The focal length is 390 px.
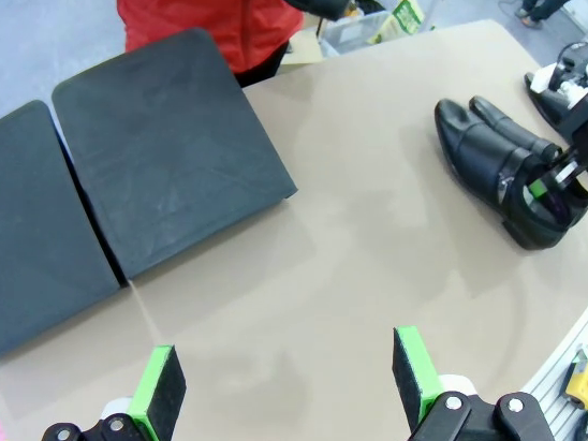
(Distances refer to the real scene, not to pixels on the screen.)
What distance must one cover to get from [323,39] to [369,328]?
159.6 centimetres

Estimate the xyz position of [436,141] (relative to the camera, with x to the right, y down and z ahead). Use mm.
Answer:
(228, -128, 590)

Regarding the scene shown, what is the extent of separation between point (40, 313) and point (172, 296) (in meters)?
0.16

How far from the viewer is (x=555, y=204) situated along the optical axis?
18.32 inches

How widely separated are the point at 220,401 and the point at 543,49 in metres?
3.30

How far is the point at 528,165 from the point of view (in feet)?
1.57

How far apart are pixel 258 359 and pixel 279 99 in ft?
1.23

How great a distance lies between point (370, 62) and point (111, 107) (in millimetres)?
440

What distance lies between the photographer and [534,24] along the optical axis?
8.427 feet

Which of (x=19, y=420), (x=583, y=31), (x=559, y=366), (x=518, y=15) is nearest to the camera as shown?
(x=19, y=420)

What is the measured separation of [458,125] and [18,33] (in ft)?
7.86

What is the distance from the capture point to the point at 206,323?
433 mm

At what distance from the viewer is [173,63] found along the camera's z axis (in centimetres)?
43.1

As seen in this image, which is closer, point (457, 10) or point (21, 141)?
point (21, 141)

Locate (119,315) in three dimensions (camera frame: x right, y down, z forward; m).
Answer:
(-0.205, 0.112, 0.418)

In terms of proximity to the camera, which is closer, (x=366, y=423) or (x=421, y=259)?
(x=366, y=423)

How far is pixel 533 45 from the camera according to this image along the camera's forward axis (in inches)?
95.45

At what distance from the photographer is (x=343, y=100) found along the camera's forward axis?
0.59m

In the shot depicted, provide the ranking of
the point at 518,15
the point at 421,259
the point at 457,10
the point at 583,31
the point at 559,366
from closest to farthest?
the point at 421,259
the point at 559,366
the point at 457,10
the point at 518,15
the point at 583,31

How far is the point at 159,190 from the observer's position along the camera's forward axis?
40.5 cm

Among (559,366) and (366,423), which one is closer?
(366,423)

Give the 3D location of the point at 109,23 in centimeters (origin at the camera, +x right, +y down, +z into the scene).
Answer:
(-99.6, -109.6, 178.2)

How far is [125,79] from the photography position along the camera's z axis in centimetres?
41.2
